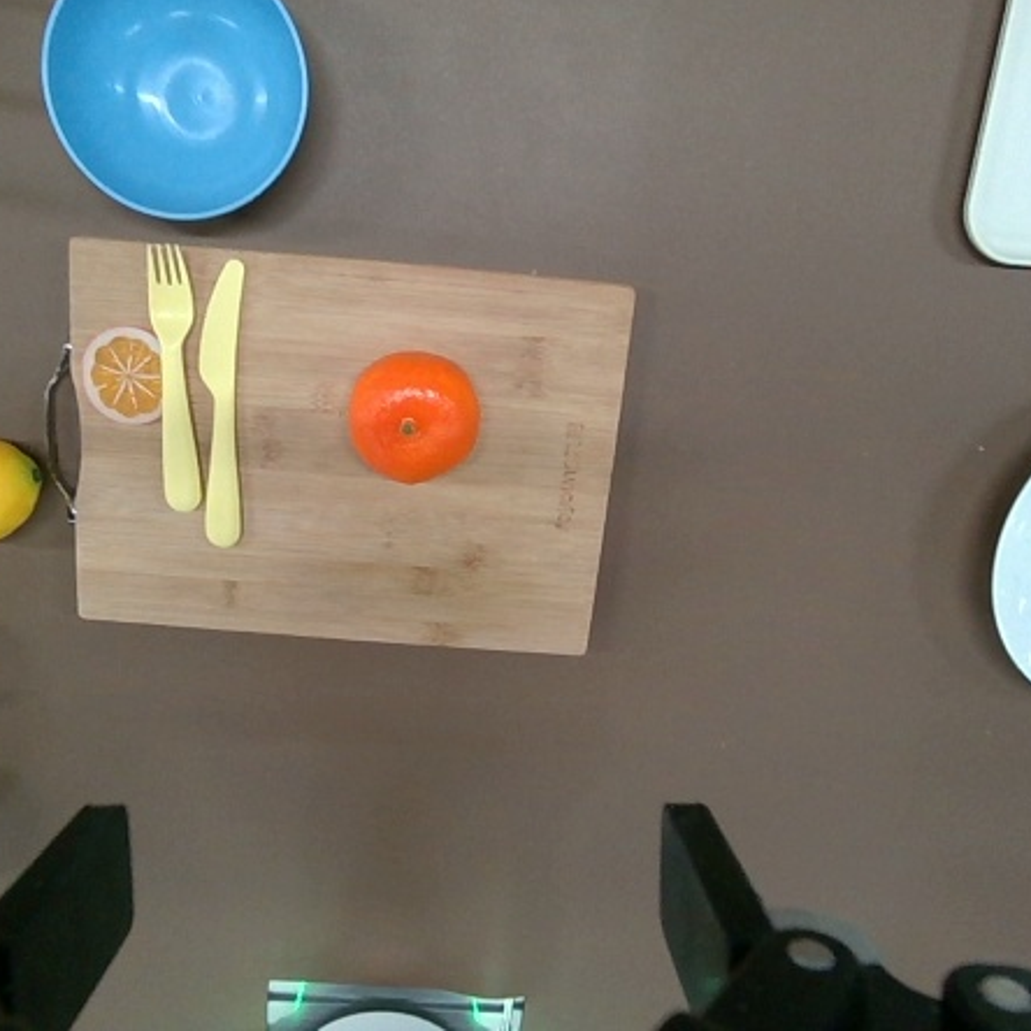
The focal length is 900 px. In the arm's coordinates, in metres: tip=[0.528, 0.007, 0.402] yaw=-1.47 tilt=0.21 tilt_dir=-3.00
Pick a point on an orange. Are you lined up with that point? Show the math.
Orange: pixel (414, 405)
Where the gripper would land: (429, 415)
Error right in the image ≈ -0.007 m
Error up in the image ≈ 0.006 m
Image right, in the arm's axes = (cos(yaw), sin(yaw)) = (cos(-1.47), sin(-1.47)) = (0.101, -0.995)
Image up, in the arm's axes = (-sin(yaw), cos(yaw)) = (0.995, 0.101)
Move = error right × image right + error up × image up = -0.007 × (0.101, -0.995) + 0.006 × (0.995, 0.101) = (0.005, 0.008) m
Target = tip + move = (0.528, 0.007) + (0.005, 0.008) = (0.533, 0.015) m
Length of the move = √(0.005² + 0.008²) = 0.009 m
Lined up (within 0.02 m)? 0.009 < 0.02, so yes
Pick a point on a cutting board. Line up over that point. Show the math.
Cutting board: pixel (477, 556)
Where the gripper would land: (429, 415)
Error right in the image ≈ 0.027 m
Error up in the image ≈ -0.104 m
Image right, in the arm's axes = (cos(yaw), sin(yaw)) = (cos(-1.47), sin(-1.47)) = (0.101, -0.995)
Image up, in the arm's axes = (-sin(yaw), cos(yaw)) = (0.995, 0.101)
Move = error right × image right + error up × image up = 0.027 × (0.101, -0.995) + (-0.104) × (0.995, 0.101) = (-0.101, -0.037) m
Target = tip + move = (0.528, 0.007) + (-0.101, -0.037) = (0.427, -0.030) m
Length of the move = √((-0.101)² + (-0.037)²) = 0.108 m
Lined up before the move (within 0.02 m)? 0.108 ≥ 0.02, so no
